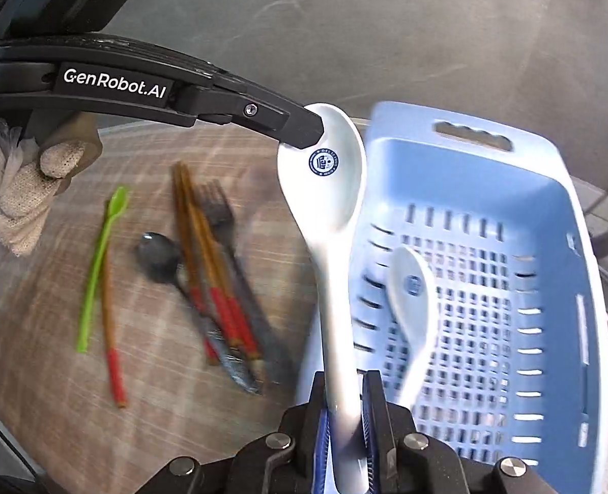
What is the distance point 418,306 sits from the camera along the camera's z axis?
19.8cm

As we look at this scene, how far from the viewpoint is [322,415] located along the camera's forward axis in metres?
0.082

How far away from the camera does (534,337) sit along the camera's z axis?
0.619ft

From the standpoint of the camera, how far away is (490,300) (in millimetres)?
218

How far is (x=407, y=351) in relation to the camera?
202 mm

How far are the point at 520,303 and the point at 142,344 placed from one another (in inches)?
11.84

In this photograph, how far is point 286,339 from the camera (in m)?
0.195

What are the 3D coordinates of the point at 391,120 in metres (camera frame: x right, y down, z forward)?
(0.070, -0.110, 0.246)

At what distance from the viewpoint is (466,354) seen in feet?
0.650

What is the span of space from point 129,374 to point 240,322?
0.098 m

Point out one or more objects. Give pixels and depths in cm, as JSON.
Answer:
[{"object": "fork", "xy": [223, 221], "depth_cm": 25.5}, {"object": "blue slotted basket", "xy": [584, 271], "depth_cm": 14.9}, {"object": "green plastic spoon", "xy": [95, 263], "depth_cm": 24.6}, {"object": "metal spoon", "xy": [160, 254], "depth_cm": 23.8}, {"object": "white ceramic spoon", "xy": [330, 190], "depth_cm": 14.0}, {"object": "lone chopstick", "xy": [111, 332], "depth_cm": 21.1}]

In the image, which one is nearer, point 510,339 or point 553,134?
point 510,339

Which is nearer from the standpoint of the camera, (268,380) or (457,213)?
(268,380)

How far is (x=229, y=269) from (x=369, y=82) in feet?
0.914

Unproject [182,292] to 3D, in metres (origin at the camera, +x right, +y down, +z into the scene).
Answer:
(-0.093, 0.032, 0.224)

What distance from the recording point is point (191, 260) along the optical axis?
0.776 ft

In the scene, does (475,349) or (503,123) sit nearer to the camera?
(475,349)

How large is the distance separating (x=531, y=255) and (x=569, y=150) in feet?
0.699
